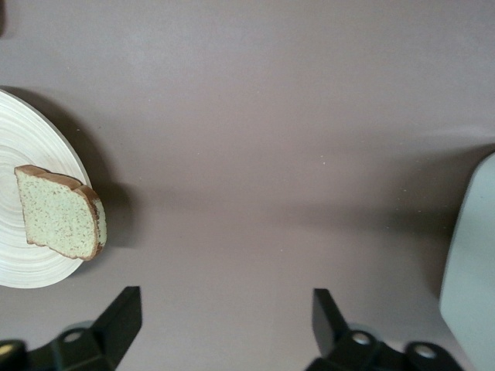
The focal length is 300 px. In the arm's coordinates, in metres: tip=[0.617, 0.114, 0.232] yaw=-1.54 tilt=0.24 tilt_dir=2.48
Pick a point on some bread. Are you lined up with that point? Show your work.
Bread: pixel (63, 210)
Spot straight below the gripper: (266, 180)
Offset right in the picture ≈ -0.254 m
Offset up in the picture ≈ -0.032 m
Picture right, in the arm's axes = (cos(yaw), sin(yaw)) = (cos(-1.54), sin(-1.54)) = (0.031, -1.000)
Picture up, in the arm's axes = (-sin(yaw), cos(yaw)) = (1.000, 0.031)
Move = offset right × picture right + offset up × picture up = -0.254 × (0.031, -1.000) + (-0.032) × (1.000, 0.031) = (-0.040, 0.253) m
Goal = tip + move = (0.617, 0.114) + (-0.040, 0.253) = (0.577, 0.367) m
Length of the move = √((-0.040)² + 0.253²) = 0.256 m
Lined up (within 0.02 m)? 0.256 ≥ 0.02, so no
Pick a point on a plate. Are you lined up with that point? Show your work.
Plate: pixel (32, 141)
Spot straight below the gripper: (266, 180)
Offset right in the picture ≈ -0.304 m
Offset up in the picture ≈ 0.052 m
Picture right, in the arm's axes = (cos(yaw), sin(yaw)) = (cos(-1.54), sin(-1.54)) = (0.031, -1.000)
Picture up, in the arm's axes = (-sin(yaw), cos(yaw)) = (1.000, 0.031)
Move = offset right × picture right + offset up × picture up = -0.304 × (0.031, -1.000) + 0.052 × (1.000, 0.031) = (0.043, 0.306) m
Goal = tip + move = (0.617, 0.114) + (0.043, 0.306) = (0.660, 0.420) m
Length of the move = √(0.043² + 0.306²) = 0.309 m
Lined up (within 0.02 m)? 0.309 ≥ 0.02, so no
